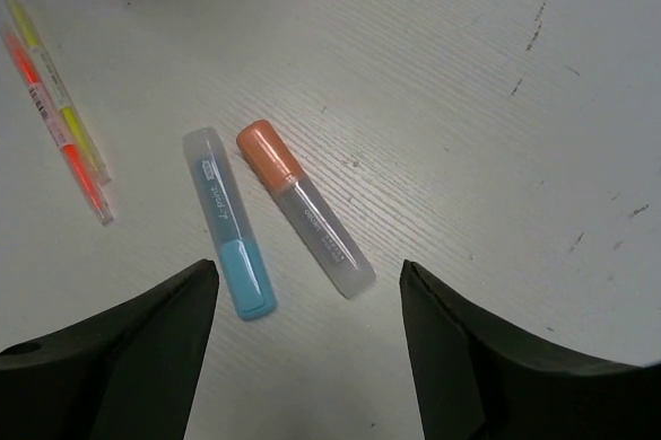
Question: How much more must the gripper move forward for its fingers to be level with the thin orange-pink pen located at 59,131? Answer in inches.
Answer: ~6 inches

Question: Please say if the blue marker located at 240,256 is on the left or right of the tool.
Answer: Left

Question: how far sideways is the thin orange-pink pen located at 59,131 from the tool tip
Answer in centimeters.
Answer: 17 centimeters left

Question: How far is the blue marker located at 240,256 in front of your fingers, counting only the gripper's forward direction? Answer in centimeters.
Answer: ~6 centimeters

